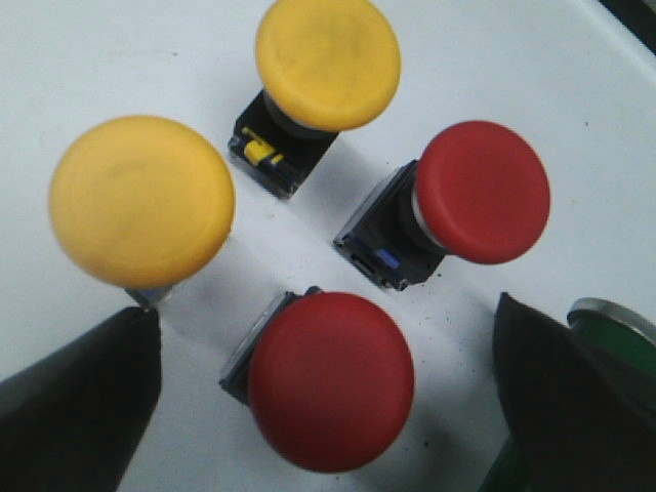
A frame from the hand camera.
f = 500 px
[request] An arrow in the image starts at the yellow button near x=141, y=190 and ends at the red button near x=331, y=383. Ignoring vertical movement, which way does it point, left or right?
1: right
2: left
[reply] 1: right
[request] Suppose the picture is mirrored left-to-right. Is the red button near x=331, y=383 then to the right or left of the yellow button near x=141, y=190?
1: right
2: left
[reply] 2: left
